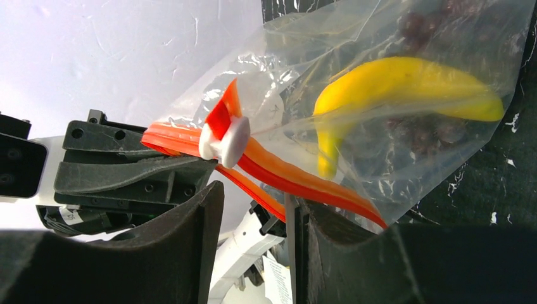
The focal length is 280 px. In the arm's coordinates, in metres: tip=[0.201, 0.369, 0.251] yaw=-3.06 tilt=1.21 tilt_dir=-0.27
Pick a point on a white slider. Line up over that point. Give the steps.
White slider: pixel (228, 149)
Going straight down, the gripper lands at: (513, 121)
Error right in the picture ≈ 0.020 m, after correcting for the viewing angle (in raw pixels, the point is left of the landing spot)
Error up in the picture ≈ 0.038 m, after correcting for the viewing angle (in raw pixels, the point is below the landing spot)
Picture right, in the arm's axes = (cos(yaw), sin(yaw)) = (cos(-3.06), sin(-3.06)) = (-0.997, -0.082)
Picture up, in the arm's axes = (-sin(yaw), cos(yaw)) = (0.082, -0.997)
Move = error right × picture right + error up × picture up = 0.020 × (-0.997, -0.082) + 0.038 × (0.082, -0.997) = (-0.017, -0.040) m
New position = tip + move = (0.201, 0.369) + (-0.017, -0.040) = (0.184, 0.329) m
Length of the move = √((-0.017)² + (-0.040)²) = 0.043 m
Already lined up (within 0.02 m)? 0.043 ≥ 0.02, so no
